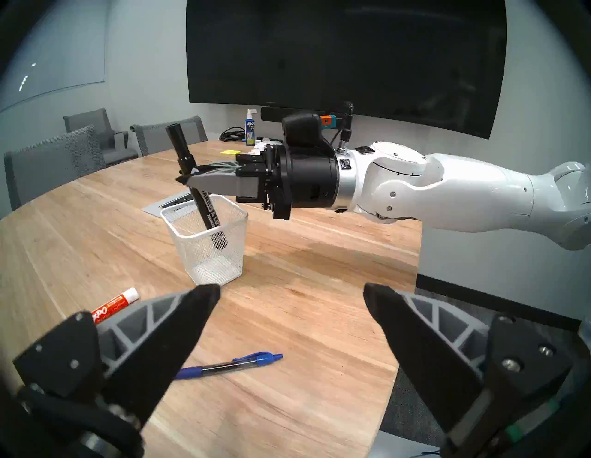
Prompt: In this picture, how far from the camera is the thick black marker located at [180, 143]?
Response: Approximately 8.6 in.

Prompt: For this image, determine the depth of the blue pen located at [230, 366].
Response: Approximately 8.9 in.

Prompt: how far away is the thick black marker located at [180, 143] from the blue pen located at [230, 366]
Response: Approximately 9.4 in.

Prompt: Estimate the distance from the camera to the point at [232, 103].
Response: Approximately 48.6 in.

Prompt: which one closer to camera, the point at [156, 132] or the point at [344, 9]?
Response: The point at [344, 9].

